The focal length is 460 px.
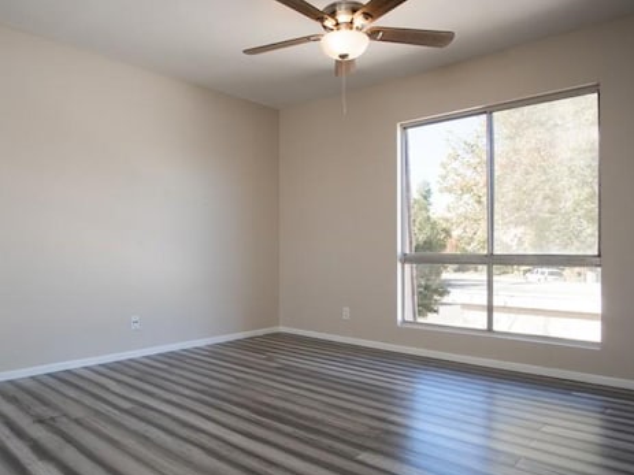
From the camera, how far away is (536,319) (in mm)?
4112

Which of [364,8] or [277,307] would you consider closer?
[364,8]

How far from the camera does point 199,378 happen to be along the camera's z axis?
354 centimetres

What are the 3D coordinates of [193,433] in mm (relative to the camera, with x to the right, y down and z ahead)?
(-689, 1095, 2463)

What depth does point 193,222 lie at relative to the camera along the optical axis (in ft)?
15.8

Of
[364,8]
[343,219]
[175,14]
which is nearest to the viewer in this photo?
[364,8]

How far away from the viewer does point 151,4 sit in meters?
3.24

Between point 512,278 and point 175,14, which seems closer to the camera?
point 175,14

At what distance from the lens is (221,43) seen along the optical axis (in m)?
3.88

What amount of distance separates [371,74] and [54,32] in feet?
9.43

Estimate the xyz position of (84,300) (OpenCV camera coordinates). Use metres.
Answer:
(-2.05, 0.56, 3.85)

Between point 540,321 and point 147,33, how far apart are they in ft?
13.3

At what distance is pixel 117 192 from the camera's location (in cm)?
414

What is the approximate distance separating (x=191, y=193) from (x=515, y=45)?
330cm

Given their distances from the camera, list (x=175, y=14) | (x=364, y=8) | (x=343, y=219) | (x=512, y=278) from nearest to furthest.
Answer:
(x=364, y=8) < (x=175, y=14) < (x=512, y=278) < (x=343, y=219)

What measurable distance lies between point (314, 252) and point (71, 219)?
8.87 ft

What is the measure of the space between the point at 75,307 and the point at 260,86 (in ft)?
9.62

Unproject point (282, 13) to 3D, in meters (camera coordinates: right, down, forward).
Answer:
(-0.26, -1.63, 3.42)

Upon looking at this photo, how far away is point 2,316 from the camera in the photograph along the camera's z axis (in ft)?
10.9

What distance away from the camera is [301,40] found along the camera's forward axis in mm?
3010

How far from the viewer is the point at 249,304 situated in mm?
5423

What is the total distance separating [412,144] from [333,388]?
2.71m

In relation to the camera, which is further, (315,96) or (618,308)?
(315,96)
